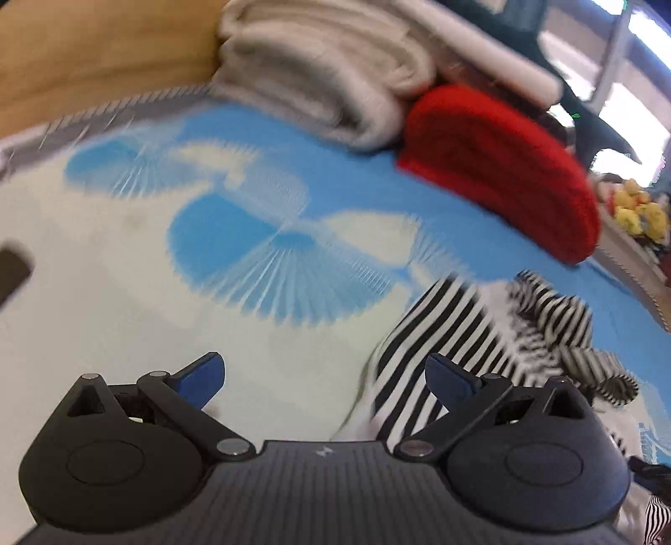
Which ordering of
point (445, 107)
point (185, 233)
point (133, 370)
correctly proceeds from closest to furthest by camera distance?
point (133, 370), point (185, 233), point (445, 107)

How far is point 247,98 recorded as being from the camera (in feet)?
2.292

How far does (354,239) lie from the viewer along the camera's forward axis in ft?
1.328

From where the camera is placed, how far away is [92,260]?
0.256 m

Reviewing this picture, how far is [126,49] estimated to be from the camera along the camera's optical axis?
1.529ft

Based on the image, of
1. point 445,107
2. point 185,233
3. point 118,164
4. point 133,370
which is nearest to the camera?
point 133,370

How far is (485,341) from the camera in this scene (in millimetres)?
306

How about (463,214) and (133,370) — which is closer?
(133,370)

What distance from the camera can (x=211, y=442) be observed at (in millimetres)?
61

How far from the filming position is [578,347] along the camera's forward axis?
1.040 ft

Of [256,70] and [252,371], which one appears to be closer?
[252,371]

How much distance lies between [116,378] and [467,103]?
28.80 inches

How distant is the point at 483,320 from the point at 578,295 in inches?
17.47

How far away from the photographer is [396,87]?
0.608 m

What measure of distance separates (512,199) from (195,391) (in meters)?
0.725

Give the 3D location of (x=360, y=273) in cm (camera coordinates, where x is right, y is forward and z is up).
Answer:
(3.7, 35.8, 1.0)

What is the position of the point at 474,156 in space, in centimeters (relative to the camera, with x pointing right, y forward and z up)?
(31.6, 59.0, 27.4)

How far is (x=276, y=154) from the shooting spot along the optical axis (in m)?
0.543

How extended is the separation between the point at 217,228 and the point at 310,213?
134 millimetres

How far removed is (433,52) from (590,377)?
74.1 cm

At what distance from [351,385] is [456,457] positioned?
20.1 centimetres

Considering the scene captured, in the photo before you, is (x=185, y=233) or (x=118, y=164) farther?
(x=118, y=164)

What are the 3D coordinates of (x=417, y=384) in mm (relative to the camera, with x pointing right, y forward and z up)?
(74, 242, -84)
